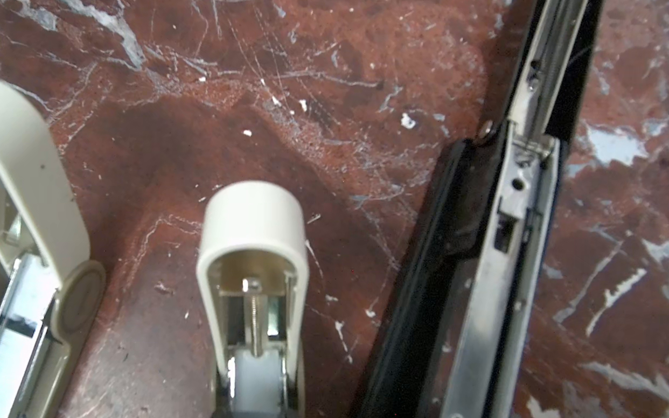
<question>Is point (613,217) less than 0.4 metres out from the lens?</question>
<answer>Yes.</answer>
<question>Is point (316,1) less than 0.1 metres out from the lens?</question>
<answer>No.</answer>
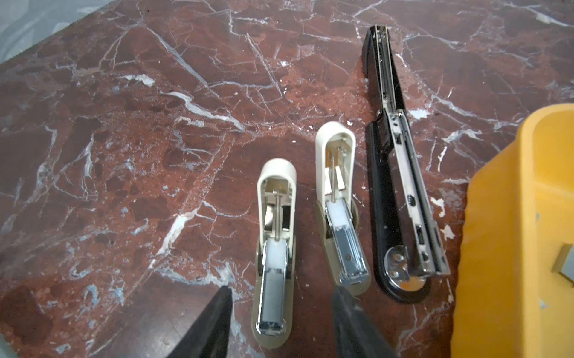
<question>Is point (167,86) less than 0.1 metres out from the lens?</question>
<answer>No.</answer>
<question>Is point (180,252) less than 0.4 metres out from the lens?</question>
<answer>Yes.</answer>
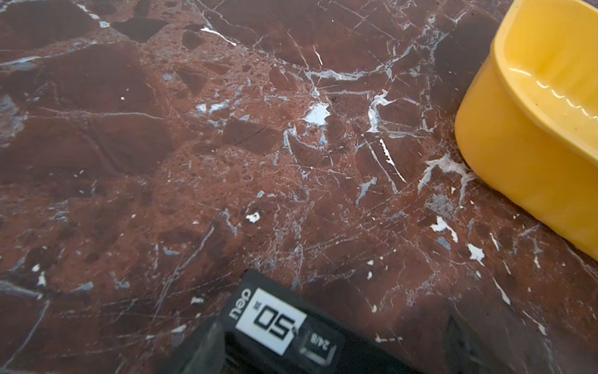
<question>Is point (289,134) less than 0.4 metres out from the lens?</question>
<answer>Yes.</answer>
<question>Is point (370,232) less than 0.08 metres out from the lens?</question>
<answer>No.</answer>
